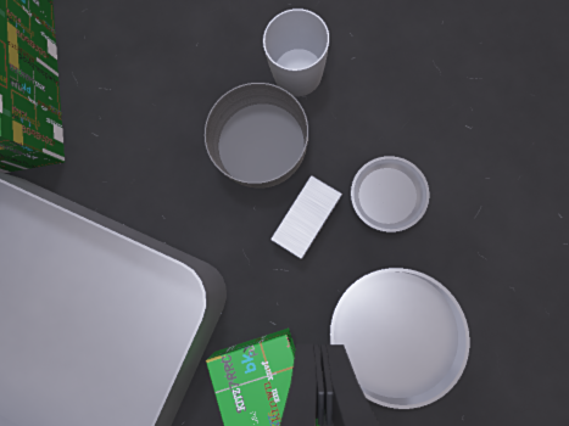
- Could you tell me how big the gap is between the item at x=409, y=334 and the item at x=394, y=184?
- 34 mm
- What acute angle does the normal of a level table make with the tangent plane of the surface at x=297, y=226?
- 90 degrees
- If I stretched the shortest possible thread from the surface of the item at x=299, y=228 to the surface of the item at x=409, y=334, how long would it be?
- 49 mm
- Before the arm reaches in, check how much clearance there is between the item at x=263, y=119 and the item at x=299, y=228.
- 15 mm
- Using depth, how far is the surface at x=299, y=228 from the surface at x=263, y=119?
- 121 mm
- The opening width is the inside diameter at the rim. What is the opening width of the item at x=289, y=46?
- 56 mm
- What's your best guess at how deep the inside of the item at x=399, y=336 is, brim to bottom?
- 15 mm
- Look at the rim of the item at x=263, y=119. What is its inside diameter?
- 93 mm
